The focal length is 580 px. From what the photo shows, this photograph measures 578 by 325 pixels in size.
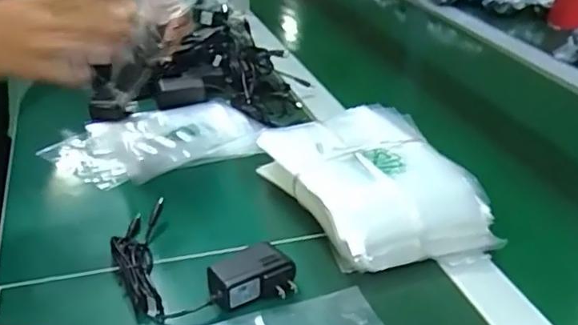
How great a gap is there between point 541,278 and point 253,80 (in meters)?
0.671

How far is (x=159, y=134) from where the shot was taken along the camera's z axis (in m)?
0.749

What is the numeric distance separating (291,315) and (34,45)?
1.083 feet

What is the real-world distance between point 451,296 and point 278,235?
0.571 ft

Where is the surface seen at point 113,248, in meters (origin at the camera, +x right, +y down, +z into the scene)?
(-0.163, 0.080, 0.532)

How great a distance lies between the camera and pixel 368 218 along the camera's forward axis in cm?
55.9

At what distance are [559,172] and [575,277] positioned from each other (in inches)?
7.66

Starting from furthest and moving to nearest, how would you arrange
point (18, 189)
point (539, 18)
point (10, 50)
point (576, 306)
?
point (539, 18), point (576, 306), point (18, 189), point (10, 50)

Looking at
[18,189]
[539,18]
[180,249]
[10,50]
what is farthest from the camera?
[539,18]

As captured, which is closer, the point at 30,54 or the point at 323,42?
the point at 30,54

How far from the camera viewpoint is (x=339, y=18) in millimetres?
1329

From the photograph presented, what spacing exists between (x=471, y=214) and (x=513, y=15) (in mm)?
869

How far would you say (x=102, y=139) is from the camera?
0.724m

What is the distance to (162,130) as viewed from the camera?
76.1 centimetres

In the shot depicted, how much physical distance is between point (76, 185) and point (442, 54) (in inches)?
41.83

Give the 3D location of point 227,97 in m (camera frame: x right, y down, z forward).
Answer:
(-0.092, -0.097, 0.864)

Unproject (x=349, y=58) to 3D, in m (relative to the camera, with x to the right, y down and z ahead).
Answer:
(0.138, -0.240, 1.361)

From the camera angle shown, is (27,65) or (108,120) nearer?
(27,65)

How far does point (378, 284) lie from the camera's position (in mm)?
550

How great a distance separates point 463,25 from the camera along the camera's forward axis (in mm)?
1353

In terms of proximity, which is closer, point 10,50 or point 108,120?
point 10,50

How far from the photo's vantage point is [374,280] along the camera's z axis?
1.804 feet

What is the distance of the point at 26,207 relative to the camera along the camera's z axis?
23.75 inches
